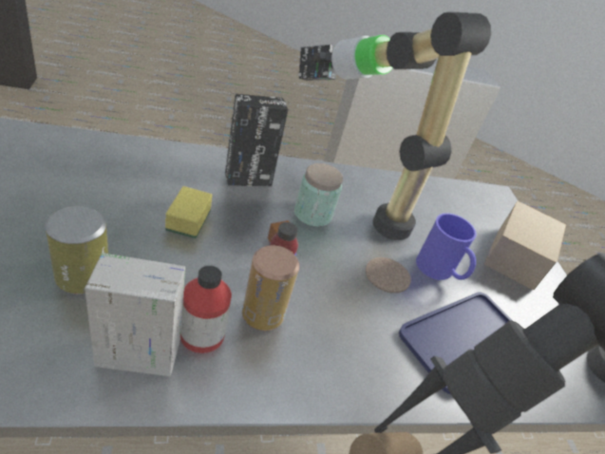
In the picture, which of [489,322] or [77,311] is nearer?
[77,311]

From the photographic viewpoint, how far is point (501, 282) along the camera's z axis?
93.8 centimetres

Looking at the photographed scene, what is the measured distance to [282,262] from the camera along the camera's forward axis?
2.227 ft

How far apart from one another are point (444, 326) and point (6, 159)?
0.83m

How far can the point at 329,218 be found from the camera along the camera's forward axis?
0.94 metres

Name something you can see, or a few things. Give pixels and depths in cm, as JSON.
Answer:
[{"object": "box", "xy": [135, 313], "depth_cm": 56.5}, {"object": "sponge", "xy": [188, 212], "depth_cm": 84.0}]

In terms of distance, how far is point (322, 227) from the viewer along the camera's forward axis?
948 mm

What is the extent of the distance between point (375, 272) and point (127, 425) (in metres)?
0.47

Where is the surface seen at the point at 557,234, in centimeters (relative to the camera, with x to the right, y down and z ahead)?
(51.1, 1.5, 96.2)

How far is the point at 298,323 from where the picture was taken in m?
0.76

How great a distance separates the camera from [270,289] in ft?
2.20

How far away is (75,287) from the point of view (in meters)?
0.70

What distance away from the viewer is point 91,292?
0.54m

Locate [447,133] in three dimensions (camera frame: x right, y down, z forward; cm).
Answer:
(57.7, -36.9, 193.2)

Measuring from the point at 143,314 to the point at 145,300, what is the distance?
26mm

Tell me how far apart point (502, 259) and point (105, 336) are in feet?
2.37
